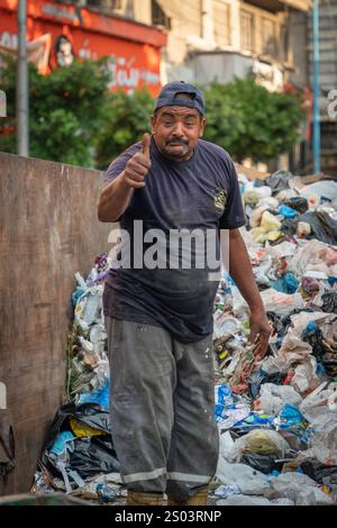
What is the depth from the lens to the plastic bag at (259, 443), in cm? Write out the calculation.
Edges: (230, 450), (289, 446)
Physical size across the view: about 30.8 cm
Apparent size = sqrt((289 - 230)^2 + (450 - 446)^2) = 59 px
Focal length: about 1070 px
Distance from the camera = focal length * physical size / apparent size = 1070 * 30.8 / 59 = 558.6 cm
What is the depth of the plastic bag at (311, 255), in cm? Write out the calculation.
Edges: (289, 267), (326, 267)
Physical size across the view: about 28.5 cm
Apparent size = 326 - 289 = 37 px
Distance from the camera = focal length * physical size / apparent size = 1070 * 28.5 / 37 = 824.2 cm
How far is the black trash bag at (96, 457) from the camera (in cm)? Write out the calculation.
Edges: (68, 463), (116, 454)
Physical size across the view: about 25.1 cm
Apparent size = sqrt((116 - 68)^2 + (463 - 454)^2) = 49 px
Distance from the camera = focal length * physical size / apparent size = 1070 * 25.1 / 49 = 548.1 cm
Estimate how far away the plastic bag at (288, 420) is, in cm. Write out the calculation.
Edges: (275, 417), (307, 425)
Physical size across the view: about 18.7 cm
Apparent size = sqrt((307 - 275)^2 + (425 - 417)^2) = 33 px
Distance from the camera = focal length * physical size / apparent size = 1070 * 18.7 / 33 = 606.3 cm
